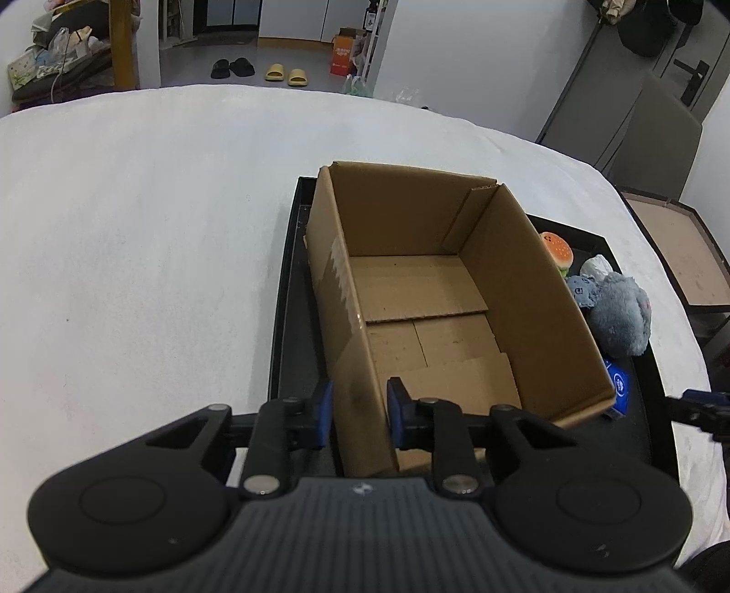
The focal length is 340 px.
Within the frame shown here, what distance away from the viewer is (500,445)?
0.08 m

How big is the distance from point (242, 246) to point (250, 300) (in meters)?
0.06

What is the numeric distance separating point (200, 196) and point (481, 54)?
1.46 m

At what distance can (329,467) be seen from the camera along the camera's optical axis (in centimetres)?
20.1

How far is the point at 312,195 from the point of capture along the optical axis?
1.067 feet

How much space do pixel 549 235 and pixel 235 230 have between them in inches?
13.44

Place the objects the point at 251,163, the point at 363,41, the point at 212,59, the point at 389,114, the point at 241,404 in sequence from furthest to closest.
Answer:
the point at 212,59 > the point at 363,41 > the point at 389,114 > the point at 251,163 > the point at 241,404

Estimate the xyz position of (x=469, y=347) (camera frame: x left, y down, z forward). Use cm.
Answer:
(-8.8, 3.5, 26.7)

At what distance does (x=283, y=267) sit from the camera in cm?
26.4

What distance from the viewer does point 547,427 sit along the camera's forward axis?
0.08m

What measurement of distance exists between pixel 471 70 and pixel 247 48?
5.506ft

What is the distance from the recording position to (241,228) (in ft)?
1.01

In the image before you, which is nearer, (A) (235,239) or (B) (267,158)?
(A) (235,239)

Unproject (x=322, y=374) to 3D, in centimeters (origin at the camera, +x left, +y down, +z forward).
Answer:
(2.7, 4.9, 23.7)

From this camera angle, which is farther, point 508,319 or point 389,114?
point 389,114

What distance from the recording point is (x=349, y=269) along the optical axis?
172mm

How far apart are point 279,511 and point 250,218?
310 mm

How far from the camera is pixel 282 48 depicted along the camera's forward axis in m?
1.91

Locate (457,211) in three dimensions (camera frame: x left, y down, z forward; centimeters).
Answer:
(-8.1, -7.9, 27.5)

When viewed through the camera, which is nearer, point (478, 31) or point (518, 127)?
point (478, 31)

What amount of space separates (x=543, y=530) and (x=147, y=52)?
1880 millimetres

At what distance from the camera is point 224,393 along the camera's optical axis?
219 mm

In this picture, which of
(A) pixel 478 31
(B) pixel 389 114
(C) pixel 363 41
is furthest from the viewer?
(C) pixel 363 41
